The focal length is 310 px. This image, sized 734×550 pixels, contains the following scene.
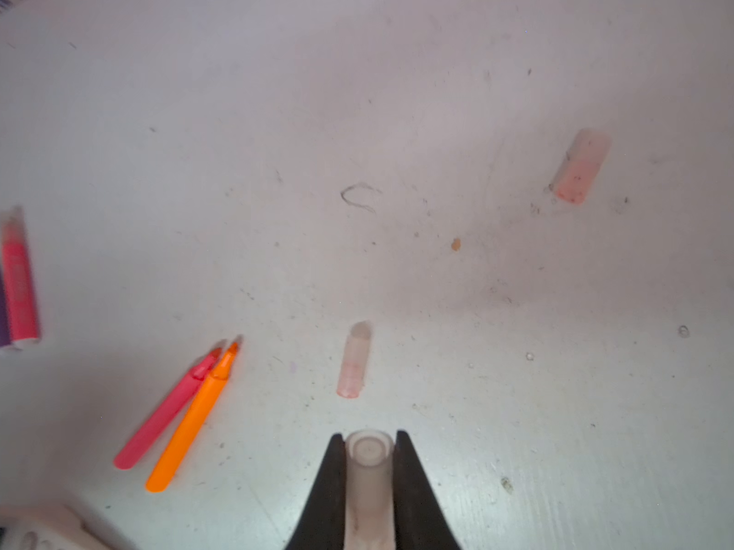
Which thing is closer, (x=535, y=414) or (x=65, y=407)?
(x=535, y=414)

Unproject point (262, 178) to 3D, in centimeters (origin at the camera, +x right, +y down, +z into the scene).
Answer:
(-8.4, -7.2, 24.6)

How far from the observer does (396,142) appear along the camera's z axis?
0.221 metres

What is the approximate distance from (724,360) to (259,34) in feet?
1.235

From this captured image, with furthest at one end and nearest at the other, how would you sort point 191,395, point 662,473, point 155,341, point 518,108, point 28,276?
point 28,276 → point 155,341 → point 191,395 → point 518,108 → point 662,473

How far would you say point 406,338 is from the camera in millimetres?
204

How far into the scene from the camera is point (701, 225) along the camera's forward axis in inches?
6.71

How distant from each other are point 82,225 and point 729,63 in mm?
492

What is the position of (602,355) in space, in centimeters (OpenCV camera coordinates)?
(13.3, 4.3, 17.5)

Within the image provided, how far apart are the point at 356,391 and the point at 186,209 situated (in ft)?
0.658

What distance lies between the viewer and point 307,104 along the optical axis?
9.57 inches

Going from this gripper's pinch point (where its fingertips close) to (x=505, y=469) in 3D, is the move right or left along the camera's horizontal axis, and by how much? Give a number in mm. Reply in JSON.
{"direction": "right", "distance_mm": 83}

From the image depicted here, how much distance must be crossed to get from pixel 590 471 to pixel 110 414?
0.351 meters

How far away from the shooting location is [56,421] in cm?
27.3

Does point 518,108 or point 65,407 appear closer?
point 518,108

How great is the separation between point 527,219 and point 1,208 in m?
0.508

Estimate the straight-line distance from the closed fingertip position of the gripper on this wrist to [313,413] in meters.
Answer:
0.131

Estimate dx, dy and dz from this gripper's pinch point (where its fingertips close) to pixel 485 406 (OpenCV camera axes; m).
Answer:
(0.073, 0.025, 0.093)

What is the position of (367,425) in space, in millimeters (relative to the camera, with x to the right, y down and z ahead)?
(0, 93, 204)

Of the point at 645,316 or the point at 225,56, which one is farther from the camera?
the point at 225,56

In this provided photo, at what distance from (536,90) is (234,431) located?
1.001 ft

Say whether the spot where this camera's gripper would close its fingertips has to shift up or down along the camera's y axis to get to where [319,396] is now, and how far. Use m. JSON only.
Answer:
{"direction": "down", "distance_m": 0.029}

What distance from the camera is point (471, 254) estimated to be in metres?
0.199

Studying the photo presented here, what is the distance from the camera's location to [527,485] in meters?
0.178

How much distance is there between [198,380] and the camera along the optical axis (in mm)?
229

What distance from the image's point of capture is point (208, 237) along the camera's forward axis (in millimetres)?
253

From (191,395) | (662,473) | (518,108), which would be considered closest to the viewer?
(662,473)
